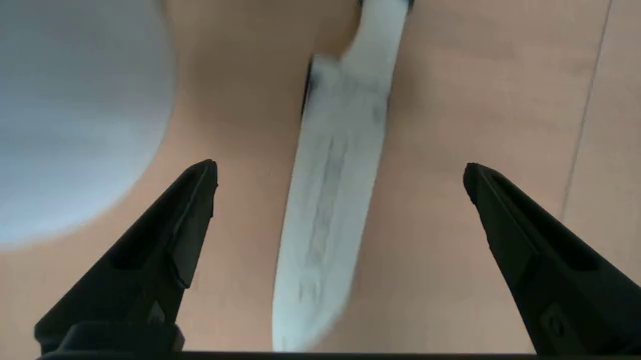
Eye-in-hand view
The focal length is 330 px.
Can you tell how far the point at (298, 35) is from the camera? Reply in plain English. Around 6.9 inches.
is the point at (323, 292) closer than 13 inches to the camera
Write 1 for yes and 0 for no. 1
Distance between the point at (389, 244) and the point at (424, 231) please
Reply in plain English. That's roughly 0.8 inches.
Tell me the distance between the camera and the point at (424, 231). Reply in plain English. It's roughly 7.0 inches from the lens.
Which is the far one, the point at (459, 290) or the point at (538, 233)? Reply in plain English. The point at (459, 290) lies farther out.
